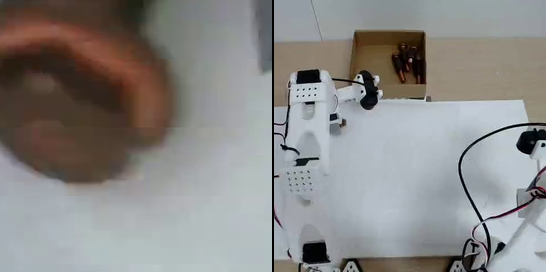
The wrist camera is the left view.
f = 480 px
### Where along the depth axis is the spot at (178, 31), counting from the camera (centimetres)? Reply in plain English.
Looking through the camera, the spot at (178, 31) is about 12.1 cm away.

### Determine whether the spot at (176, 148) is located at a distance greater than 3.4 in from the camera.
yes

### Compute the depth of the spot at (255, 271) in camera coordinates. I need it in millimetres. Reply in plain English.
In camera coordinates, the spot at (255, 271) has a depth of 147 mm.

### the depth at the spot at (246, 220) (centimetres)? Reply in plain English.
The estimated depth of the spot at (246, 220) from the camera is 14.1 cm.

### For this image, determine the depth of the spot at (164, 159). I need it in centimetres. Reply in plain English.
The spot at (164, 159) appears at a camera distance of 13.3 cm.

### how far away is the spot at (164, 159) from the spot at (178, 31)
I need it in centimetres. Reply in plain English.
A straight line from the spot at (178, 31) to the spot at (164, 159) would be 3.4 cm long.

